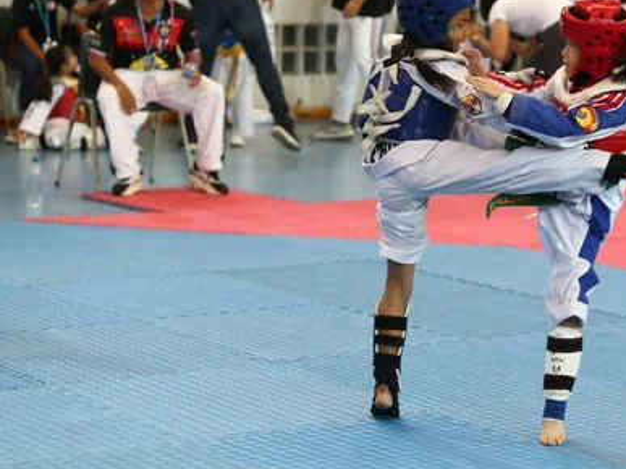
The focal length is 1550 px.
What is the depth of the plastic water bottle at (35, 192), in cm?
993.8
